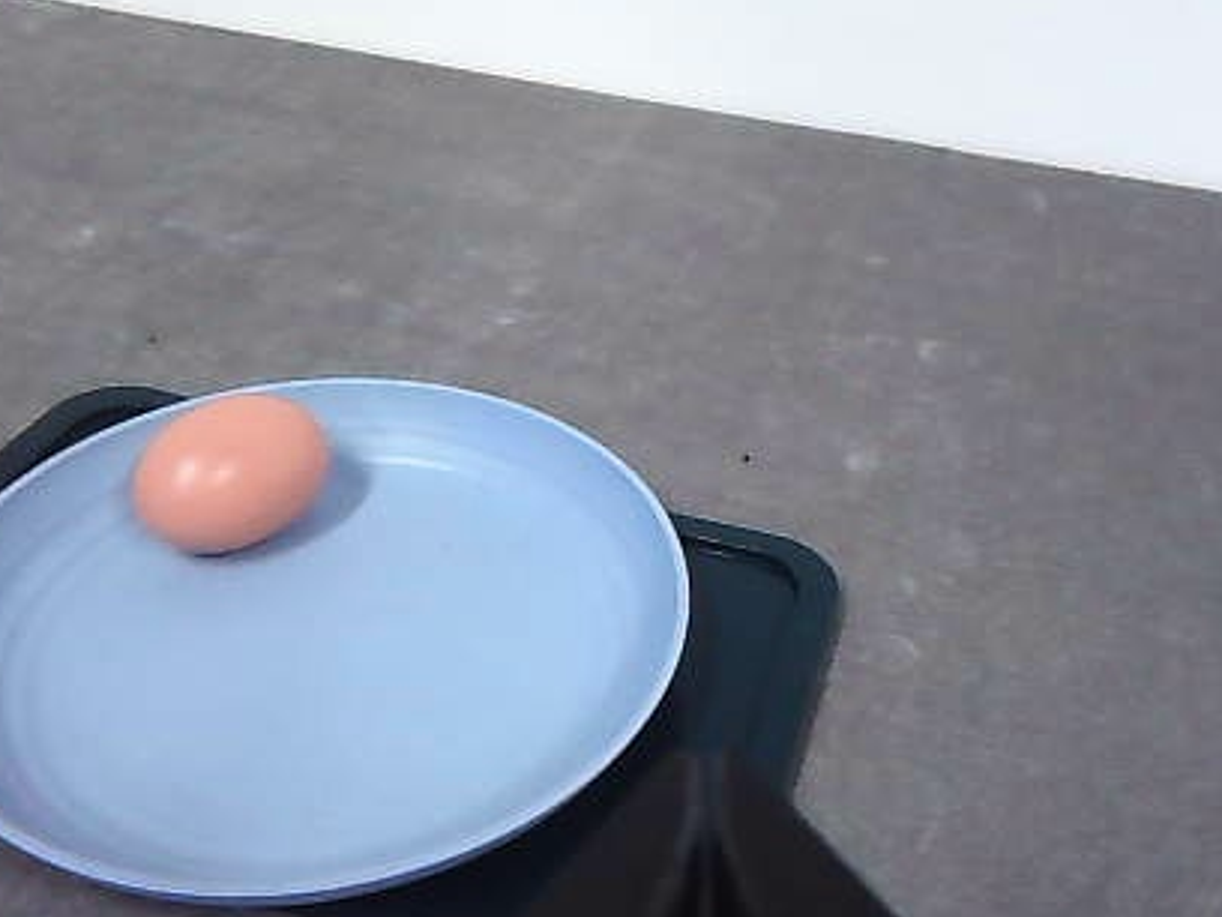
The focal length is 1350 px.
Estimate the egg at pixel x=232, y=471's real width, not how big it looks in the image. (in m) About 0.055 m across.
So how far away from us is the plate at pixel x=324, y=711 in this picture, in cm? Estimated at 36.1 cm.
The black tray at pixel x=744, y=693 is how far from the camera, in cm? About 38.3 cm.
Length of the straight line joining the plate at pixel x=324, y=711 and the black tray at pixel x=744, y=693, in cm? About 11.4 cm, straight-line.
